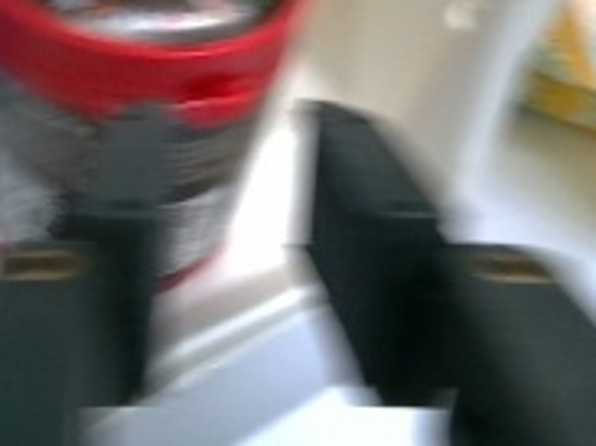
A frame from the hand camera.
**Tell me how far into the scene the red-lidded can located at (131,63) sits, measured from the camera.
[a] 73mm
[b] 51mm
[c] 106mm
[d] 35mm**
c

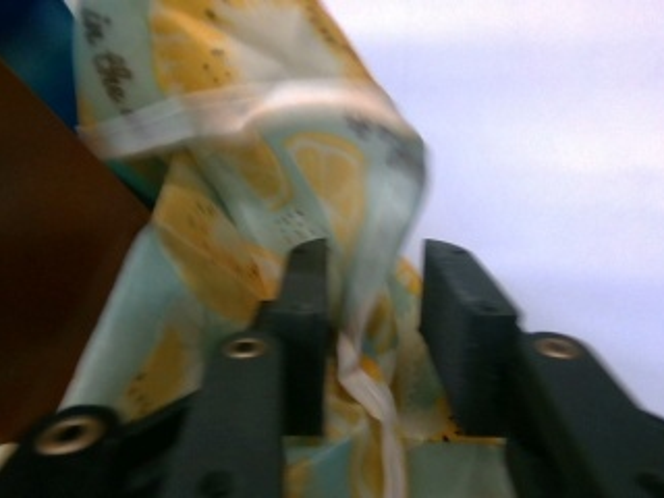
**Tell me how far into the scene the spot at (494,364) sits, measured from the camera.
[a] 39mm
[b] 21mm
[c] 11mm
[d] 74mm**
d

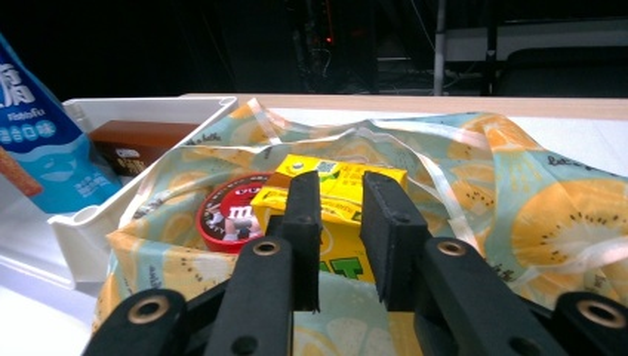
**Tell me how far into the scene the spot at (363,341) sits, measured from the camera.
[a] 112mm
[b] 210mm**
a

